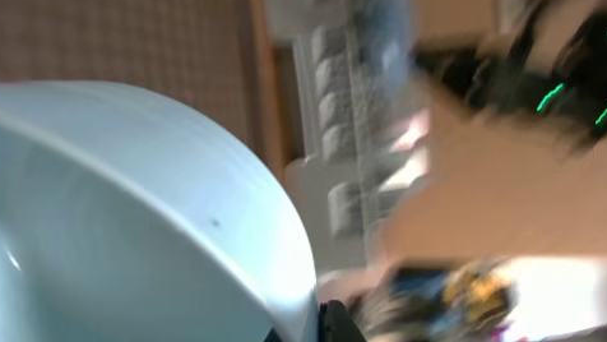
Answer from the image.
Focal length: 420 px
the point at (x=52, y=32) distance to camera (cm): 26
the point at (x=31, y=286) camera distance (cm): 13
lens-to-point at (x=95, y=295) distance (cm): 14
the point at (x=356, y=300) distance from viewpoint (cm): 75
